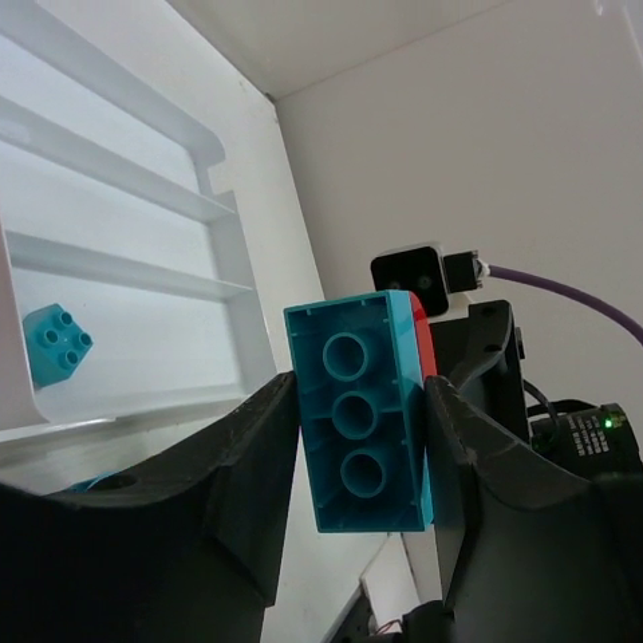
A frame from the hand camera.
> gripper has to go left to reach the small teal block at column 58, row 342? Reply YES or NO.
YES
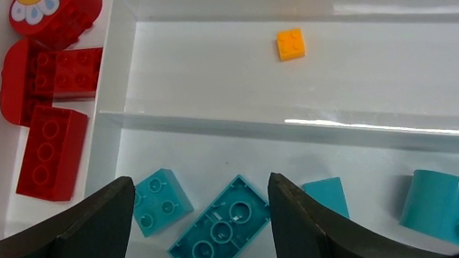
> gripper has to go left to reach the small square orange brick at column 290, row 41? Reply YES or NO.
NO
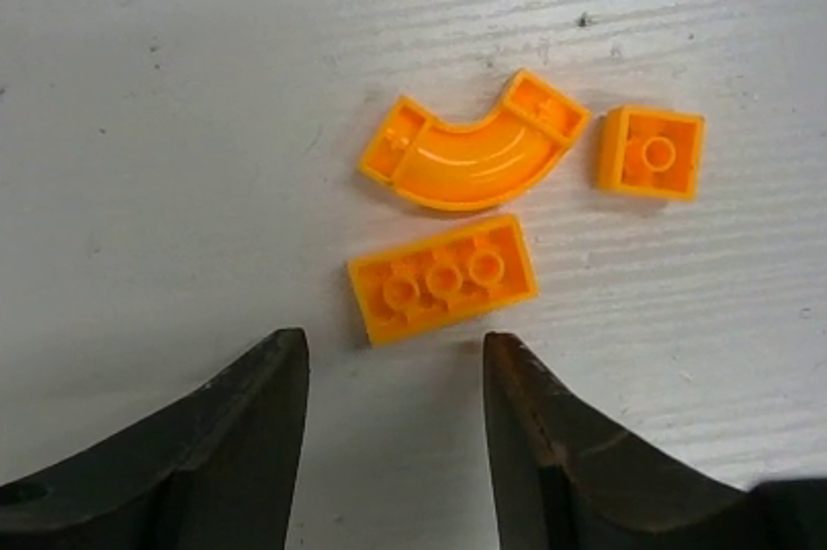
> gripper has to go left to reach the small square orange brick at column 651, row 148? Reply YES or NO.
NO
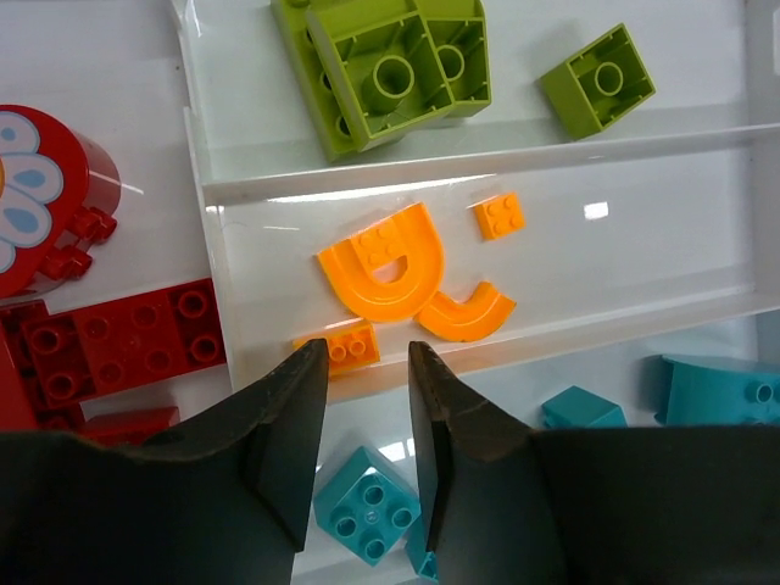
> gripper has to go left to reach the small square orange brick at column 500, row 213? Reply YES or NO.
NO
